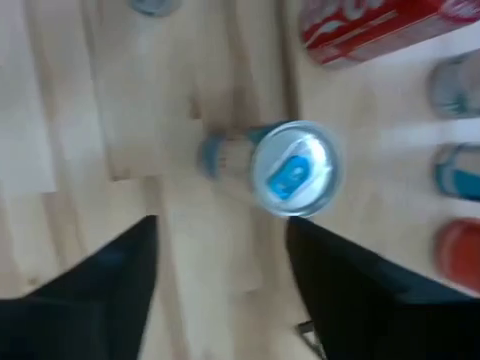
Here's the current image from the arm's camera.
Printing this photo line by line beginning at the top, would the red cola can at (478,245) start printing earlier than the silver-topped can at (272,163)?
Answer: No.
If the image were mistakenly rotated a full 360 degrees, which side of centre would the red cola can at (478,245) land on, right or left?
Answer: Right.
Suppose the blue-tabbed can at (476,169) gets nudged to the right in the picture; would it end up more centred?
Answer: No.
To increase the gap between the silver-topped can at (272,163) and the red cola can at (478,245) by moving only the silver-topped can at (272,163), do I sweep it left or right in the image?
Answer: Left.
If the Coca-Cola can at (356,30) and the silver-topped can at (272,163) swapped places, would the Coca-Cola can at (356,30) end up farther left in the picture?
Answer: Yes.
